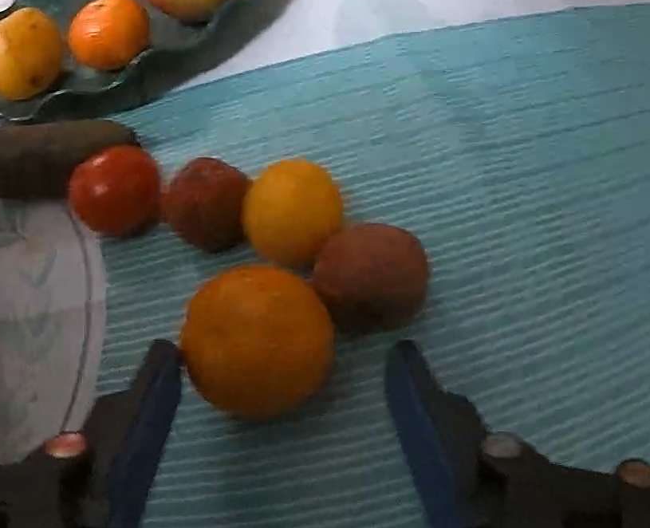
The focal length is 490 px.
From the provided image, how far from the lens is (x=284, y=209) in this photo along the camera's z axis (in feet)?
0.460

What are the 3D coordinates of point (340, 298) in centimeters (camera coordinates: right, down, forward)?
(0.4, 0.9, 12.7)

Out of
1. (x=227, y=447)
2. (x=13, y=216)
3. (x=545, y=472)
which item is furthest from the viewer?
(x=13, y=216)

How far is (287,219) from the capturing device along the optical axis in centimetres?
14.0

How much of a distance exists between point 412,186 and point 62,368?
0.459 feet

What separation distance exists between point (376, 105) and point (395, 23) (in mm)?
68

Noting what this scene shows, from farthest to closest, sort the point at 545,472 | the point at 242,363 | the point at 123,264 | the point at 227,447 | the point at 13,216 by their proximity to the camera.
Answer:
the point at 13,216
the point at 123,264
the point at 227,447
the point at 242,363
the point at 545,472

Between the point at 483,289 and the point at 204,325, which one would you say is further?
the point at 483,289

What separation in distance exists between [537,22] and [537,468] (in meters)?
0.230

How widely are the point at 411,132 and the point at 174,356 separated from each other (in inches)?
5.05

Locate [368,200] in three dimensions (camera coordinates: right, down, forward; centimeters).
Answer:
(1.6, -2.2, 17.1)

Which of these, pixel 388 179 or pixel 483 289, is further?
pixel 388 179

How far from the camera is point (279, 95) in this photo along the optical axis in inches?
8.22

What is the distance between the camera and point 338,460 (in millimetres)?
126

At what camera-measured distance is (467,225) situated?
0.525 ft

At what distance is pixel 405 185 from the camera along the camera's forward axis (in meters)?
0.172

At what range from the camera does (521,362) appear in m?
0.133

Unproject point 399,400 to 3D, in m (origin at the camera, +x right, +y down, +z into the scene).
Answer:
(0.017, 0.031, 0.105)

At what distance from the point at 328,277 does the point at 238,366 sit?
0.035 meters

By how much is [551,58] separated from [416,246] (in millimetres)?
144

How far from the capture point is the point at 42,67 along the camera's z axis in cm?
21.8

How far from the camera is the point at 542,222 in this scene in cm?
15.6

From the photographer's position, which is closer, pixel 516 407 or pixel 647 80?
pixel 516 407
